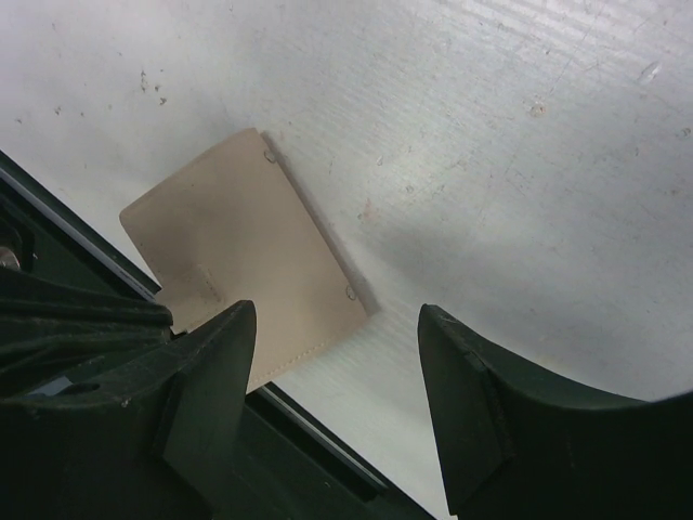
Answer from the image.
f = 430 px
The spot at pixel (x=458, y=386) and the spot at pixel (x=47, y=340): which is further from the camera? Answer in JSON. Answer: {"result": "spot at pixel (x=47, y=340)"}
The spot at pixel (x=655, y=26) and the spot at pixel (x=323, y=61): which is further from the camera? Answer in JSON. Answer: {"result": "spot at pixel (x=323, y=61)"}
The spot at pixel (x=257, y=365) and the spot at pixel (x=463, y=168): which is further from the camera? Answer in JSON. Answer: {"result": "spot at pixel (x=257, y=365)"}
